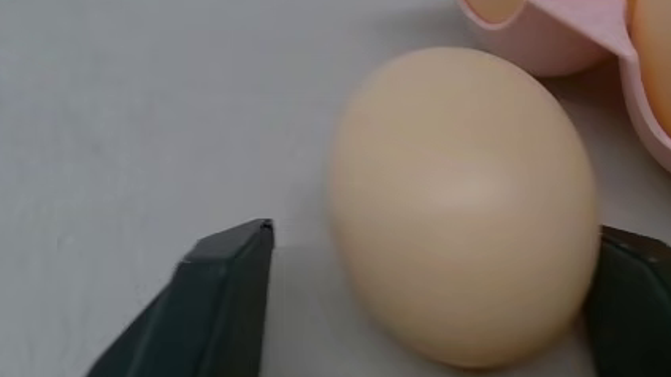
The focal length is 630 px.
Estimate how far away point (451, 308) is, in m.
0.079
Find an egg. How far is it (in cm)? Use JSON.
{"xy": [462, 195], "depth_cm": 7.9}
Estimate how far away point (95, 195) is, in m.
0.118
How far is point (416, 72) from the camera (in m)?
0.091
